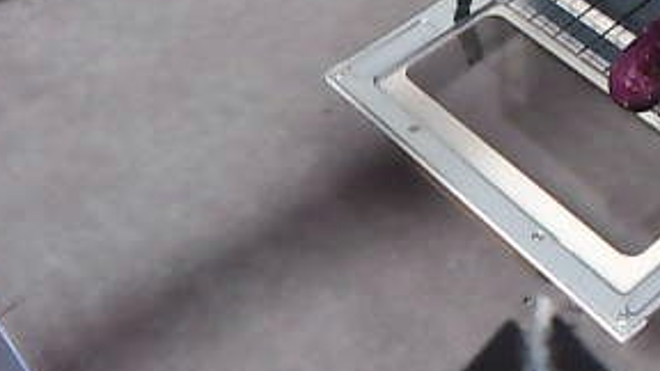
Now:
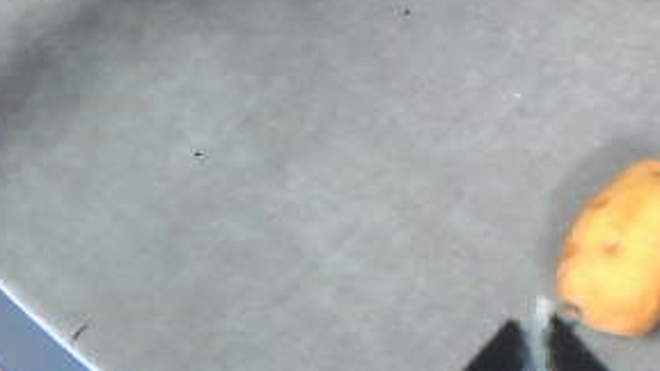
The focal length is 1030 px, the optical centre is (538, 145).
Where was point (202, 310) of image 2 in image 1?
out of view
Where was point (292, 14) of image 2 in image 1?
[420, 284]
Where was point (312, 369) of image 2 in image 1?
out of view
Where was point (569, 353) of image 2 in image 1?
on the gripper
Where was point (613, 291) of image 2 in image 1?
out of view
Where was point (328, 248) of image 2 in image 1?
out of view
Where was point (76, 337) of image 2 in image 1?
out of view
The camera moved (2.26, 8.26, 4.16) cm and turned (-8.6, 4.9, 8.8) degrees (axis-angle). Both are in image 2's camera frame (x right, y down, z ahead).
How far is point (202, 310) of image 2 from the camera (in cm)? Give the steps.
Same point in image 1: out of view, so can't triangulate
Depth ≈ 53.0 cm
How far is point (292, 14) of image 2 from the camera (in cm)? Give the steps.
Same point in image 1: (420, 284)
Lens distortion: small
Without the rotation = (420, 284) rotated by (8.6, -4.9, -8.8) degrees = (343, 153)
Parallax in y = 153 - 14 = 139 px
Pixels from centre = 153 - 145 = 8 px
Depth = (focal length × move down - pixels from centre × move ahead) / parallax = (1030 × 8.26 - 8 × 4.16) / 139 = (8507.8 - 33.28) / 139 = 8474.52 / 139 = 61.0 cm
